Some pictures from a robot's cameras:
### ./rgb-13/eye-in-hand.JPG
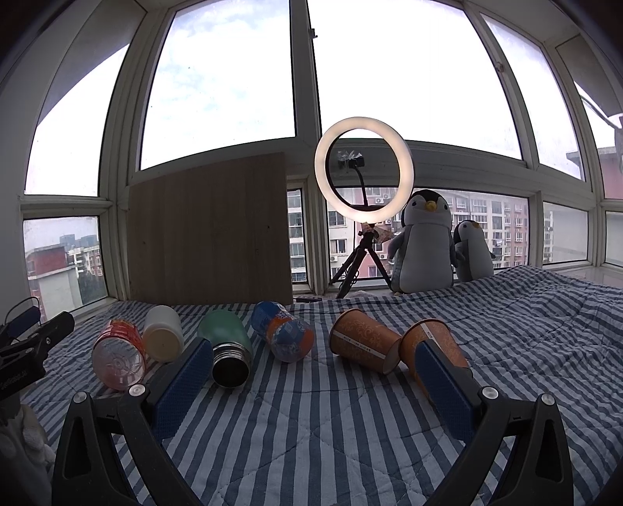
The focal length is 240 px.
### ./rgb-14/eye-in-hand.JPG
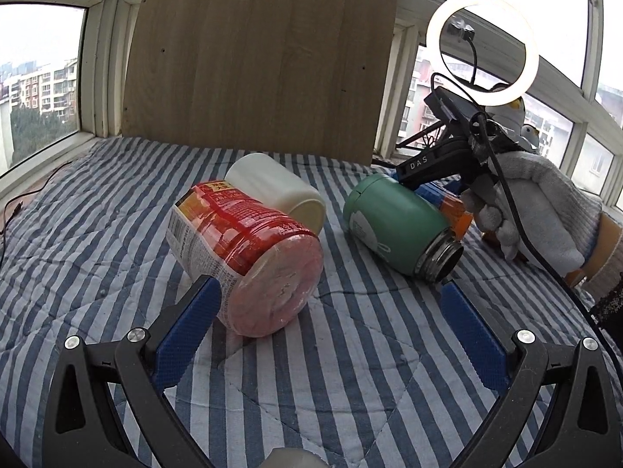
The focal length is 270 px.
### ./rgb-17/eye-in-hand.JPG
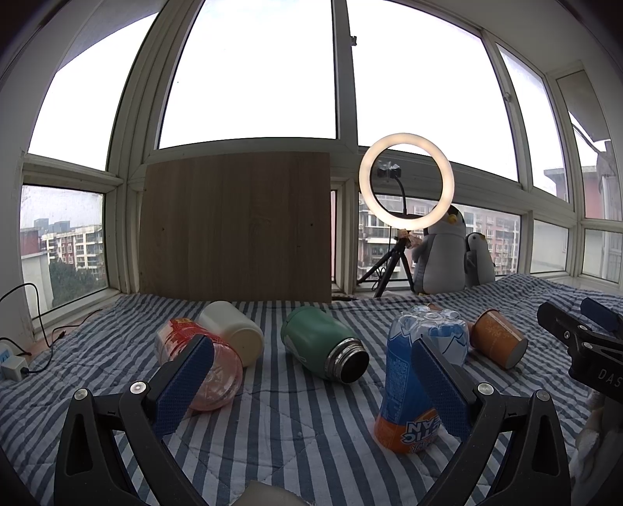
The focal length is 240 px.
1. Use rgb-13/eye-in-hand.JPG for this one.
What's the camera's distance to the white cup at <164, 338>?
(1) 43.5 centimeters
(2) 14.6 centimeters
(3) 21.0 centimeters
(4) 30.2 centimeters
(4) 30.2 centimeters
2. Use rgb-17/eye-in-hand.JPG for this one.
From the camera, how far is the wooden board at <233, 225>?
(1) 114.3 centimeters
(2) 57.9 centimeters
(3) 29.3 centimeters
(2) 57.9 centimeters
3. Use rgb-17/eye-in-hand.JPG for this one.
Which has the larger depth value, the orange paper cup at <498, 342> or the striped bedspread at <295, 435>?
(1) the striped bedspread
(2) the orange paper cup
(2) the orange paper cup
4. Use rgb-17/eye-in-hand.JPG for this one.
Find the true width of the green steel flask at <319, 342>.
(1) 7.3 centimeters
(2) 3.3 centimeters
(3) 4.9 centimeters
(1) 7.3 centimeters
